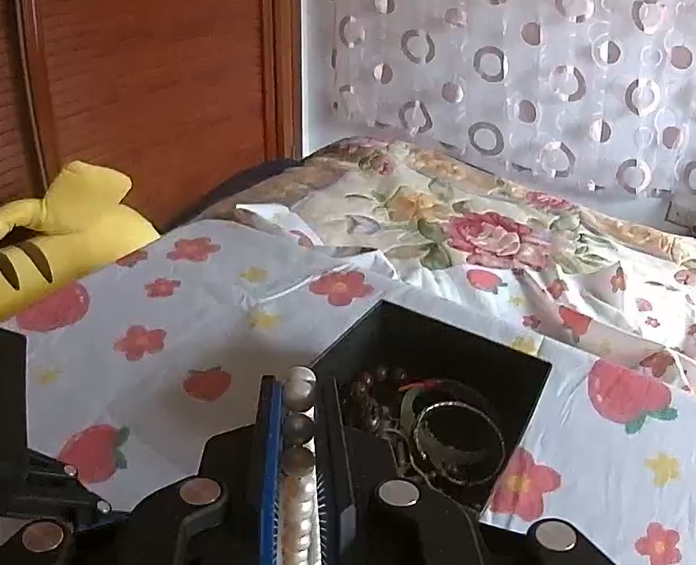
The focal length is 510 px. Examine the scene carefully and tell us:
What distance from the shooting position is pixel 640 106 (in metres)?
1.634

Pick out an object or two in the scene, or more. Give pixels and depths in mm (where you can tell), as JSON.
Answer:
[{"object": "yellow plush toy", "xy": [46, 249], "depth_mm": 669}, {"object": "pearl necklace", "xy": [301, 503]}]

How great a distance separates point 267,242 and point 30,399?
0.290 meters

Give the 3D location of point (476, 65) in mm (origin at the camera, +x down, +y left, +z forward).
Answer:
(-878, -540, 1894)

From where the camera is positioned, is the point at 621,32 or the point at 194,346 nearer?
the point at 194,346

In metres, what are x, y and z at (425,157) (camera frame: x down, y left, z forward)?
(-0.361, -0.228, 1.432)

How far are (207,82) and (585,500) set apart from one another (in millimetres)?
1152

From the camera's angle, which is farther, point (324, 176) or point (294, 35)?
point (294, 35)

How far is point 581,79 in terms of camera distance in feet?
5.610

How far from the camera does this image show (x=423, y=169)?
1.370m

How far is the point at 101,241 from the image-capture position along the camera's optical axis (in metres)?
0.717

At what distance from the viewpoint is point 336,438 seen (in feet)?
0.304

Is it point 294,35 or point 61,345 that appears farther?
point 294,35

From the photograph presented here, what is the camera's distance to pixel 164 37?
954mm

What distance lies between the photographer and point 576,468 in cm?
29.5

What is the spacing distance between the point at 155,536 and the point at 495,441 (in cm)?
25.9

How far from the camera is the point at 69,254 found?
684 mm

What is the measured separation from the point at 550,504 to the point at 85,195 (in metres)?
0.706
